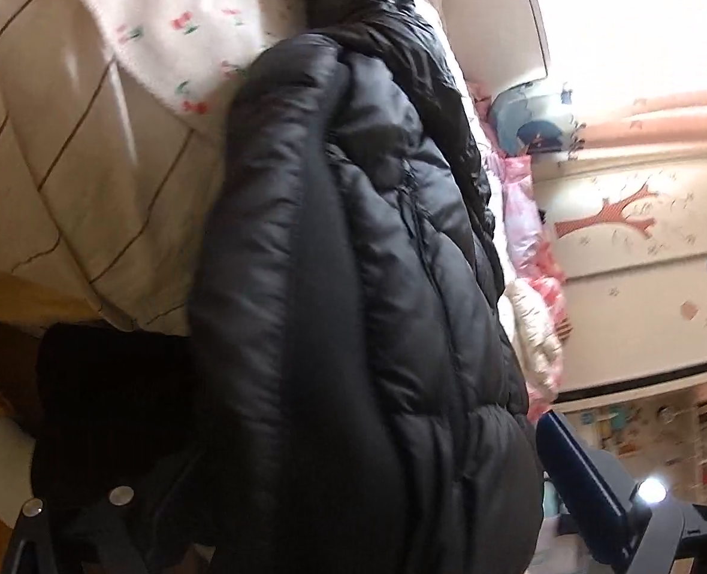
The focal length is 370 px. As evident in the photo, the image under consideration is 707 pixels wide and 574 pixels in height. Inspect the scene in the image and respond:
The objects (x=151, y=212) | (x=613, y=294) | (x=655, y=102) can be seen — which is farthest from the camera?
(x=613, y=294)

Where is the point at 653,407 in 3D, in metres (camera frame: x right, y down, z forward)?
(1.605, 0.620, 1.417)

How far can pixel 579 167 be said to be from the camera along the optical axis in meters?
1.60

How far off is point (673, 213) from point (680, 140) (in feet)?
1.27

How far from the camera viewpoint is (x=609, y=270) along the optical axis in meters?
1.44

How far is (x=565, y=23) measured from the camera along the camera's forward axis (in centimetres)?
97.6

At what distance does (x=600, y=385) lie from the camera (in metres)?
1.31

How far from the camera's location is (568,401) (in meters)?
1.35

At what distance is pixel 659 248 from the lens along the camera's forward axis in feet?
4.35

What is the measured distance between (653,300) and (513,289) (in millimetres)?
1029

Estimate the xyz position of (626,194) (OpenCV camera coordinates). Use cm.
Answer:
(137.7, -51.3, 147.4)

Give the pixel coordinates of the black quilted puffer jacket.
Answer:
(374,285)

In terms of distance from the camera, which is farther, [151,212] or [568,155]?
[568,155]

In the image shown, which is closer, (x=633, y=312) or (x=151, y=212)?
(x=151, y=212)

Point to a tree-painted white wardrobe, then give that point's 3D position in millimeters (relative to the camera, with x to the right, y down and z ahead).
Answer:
(679,271), at (1537, -114, 1246)

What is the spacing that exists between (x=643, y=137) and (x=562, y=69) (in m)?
0.52

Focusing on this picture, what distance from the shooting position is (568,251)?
1574 millimetres

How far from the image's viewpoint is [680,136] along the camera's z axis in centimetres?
110.2

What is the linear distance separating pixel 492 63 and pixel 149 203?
5.024ft

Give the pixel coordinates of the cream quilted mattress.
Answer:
[45, 163]
